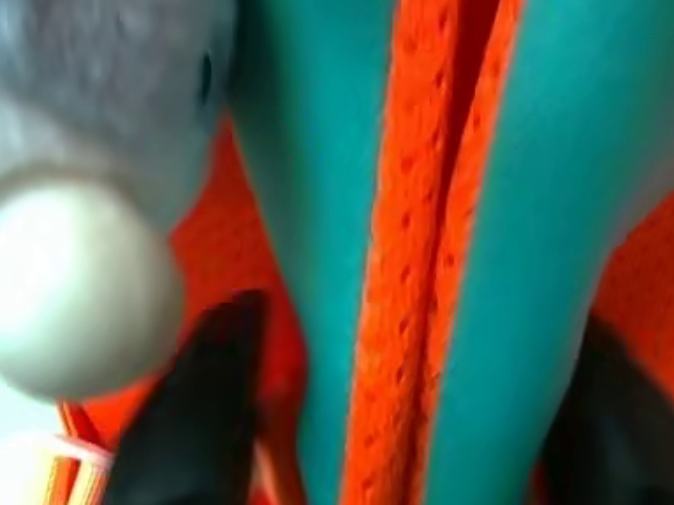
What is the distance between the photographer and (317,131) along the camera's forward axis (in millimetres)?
74

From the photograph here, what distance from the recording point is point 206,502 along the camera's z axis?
8.1cm

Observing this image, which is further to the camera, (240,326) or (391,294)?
(240,326)

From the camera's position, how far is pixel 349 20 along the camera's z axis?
0.07 m

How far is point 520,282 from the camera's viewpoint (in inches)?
2.87

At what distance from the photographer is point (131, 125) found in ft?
0.24

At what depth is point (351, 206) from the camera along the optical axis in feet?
0.24

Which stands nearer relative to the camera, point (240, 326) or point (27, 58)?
point (27, 58)

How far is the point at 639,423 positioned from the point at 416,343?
0.03 m

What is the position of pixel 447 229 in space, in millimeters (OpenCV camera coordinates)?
(12, -2, 72)

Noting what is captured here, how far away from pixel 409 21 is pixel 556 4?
14 mm

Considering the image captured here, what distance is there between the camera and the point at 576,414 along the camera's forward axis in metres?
0.09

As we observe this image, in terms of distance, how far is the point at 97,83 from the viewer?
0.07 metres

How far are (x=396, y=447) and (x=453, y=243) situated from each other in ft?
0.09

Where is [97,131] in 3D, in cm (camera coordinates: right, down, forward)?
(-2.5, -1.3, 7.2)

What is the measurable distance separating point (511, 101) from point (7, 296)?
0.05 meters

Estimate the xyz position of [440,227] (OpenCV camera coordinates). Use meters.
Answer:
(0.011, -0.003, 0.074)

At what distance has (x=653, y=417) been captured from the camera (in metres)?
0.09

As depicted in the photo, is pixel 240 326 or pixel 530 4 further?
pixel 240 326
